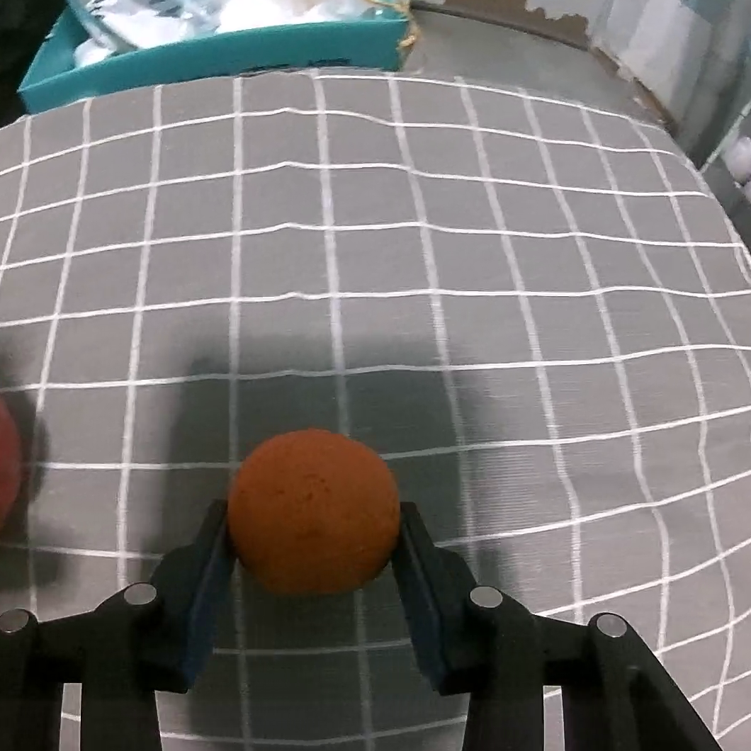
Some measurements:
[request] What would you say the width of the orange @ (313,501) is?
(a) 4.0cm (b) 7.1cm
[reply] (a) 4.0cm
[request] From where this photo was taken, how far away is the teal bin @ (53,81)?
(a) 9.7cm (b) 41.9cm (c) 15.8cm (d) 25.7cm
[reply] (d) 25.7cm
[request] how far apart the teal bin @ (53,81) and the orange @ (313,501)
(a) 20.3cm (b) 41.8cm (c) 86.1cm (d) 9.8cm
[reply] (b) 41.8cm
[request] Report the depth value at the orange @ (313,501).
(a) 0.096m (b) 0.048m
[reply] (a) 0.096m
